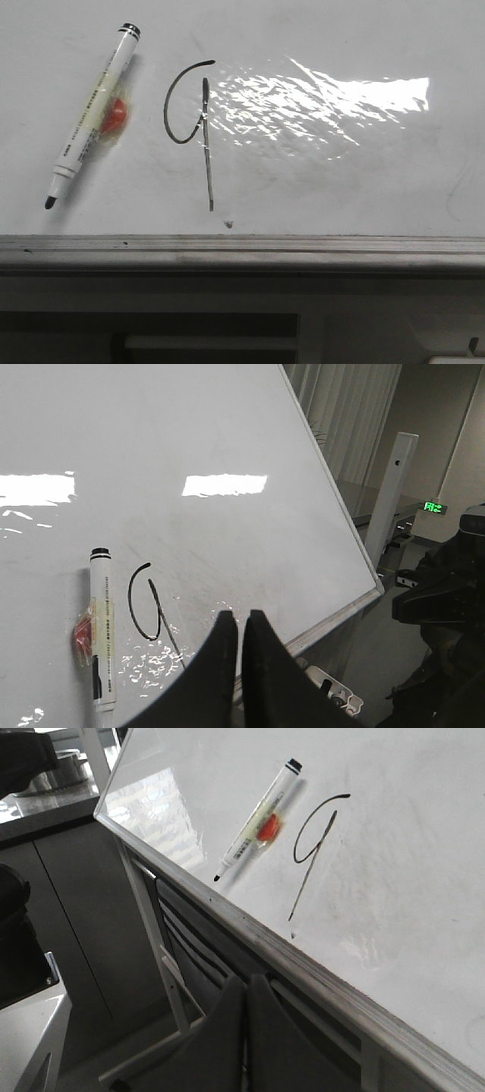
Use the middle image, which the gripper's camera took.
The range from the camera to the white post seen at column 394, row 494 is 73.3 centimeters.
